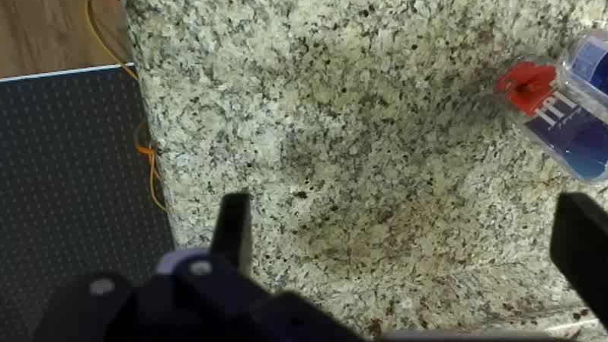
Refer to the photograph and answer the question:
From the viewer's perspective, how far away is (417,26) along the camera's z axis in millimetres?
499

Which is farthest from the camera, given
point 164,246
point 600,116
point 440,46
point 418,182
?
point 164,246

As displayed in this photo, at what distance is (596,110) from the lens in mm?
436

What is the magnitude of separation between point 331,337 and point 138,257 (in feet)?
5.364

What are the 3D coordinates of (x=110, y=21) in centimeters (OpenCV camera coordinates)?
(-45.1, -34.9, 129.7)

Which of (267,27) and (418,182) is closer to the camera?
(267,27)

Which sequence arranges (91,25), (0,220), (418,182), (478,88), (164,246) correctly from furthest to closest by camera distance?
1. (164,246)
2. (0,220)
3. (91,25)
4. (418,182)
5. (478,88)

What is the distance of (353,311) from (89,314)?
569 millimetres

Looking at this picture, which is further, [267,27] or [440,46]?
[440,46]

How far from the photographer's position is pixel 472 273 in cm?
68.9

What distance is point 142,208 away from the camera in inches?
60.94

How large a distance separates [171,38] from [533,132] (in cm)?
32.3

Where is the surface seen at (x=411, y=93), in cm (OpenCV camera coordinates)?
(10.2, -7.5, 53.5)

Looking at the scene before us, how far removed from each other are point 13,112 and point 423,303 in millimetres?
1119

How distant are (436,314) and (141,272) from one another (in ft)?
3.984

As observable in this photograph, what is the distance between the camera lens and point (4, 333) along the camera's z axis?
65.99 inches

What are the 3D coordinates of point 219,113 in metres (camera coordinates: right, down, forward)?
(-0.076, -0.052, 0.503)

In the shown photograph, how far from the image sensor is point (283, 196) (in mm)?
568

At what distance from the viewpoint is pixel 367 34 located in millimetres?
492

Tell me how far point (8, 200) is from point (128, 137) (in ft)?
1.169

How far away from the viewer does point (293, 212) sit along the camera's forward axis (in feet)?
1.909

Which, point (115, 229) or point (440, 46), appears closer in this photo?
point (440, 46)

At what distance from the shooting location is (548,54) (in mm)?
546
